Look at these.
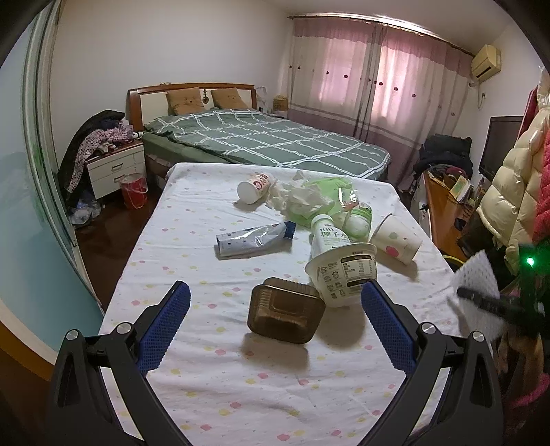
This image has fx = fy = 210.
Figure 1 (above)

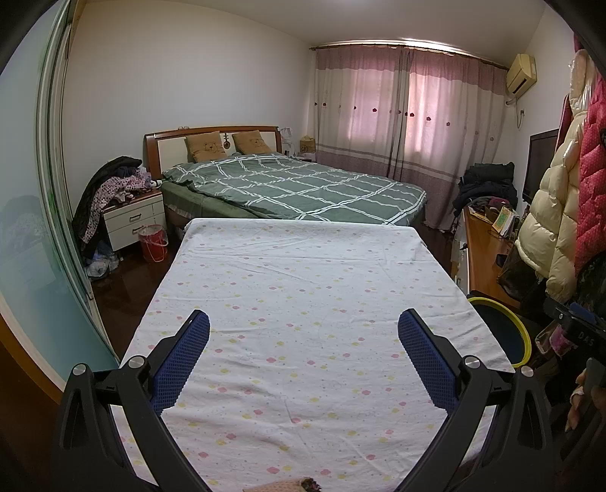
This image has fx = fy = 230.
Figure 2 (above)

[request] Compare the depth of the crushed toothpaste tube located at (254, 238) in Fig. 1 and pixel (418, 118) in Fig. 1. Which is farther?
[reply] pixel (418, 118) in Fig. 1
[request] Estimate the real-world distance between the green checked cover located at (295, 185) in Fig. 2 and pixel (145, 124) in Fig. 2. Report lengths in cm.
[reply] 164.9
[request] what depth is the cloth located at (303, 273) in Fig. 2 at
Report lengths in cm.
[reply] 44.2
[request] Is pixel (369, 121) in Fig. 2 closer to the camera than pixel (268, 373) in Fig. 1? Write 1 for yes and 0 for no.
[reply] 0
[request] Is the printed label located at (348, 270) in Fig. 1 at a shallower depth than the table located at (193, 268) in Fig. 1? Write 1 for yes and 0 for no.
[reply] 1
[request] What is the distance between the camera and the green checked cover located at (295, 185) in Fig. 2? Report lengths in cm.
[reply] 178.2
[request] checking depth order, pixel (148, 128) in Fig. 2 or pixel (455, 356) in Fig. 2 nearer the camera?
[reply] pixel (455, 356) in Fig. 2
